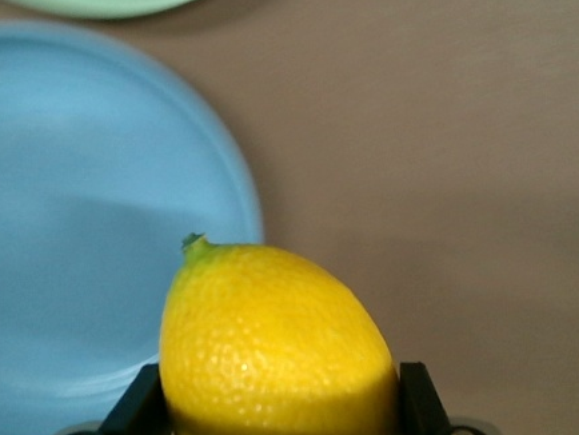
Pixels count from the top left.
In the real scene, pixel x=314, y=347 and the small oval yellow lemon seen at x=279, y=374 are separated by 0.011 m, point to point.
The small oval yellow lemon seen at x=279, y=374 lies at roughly 0.133 m from the camera.
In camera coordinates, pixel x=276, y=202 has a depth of 0.260 m.
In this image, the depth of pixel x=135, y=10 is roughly 0.228 m.
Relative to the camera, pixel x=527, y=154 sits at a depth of 0.259 m.
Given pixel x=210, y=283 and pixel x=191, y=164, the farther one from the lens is pixel x=191, y=164.
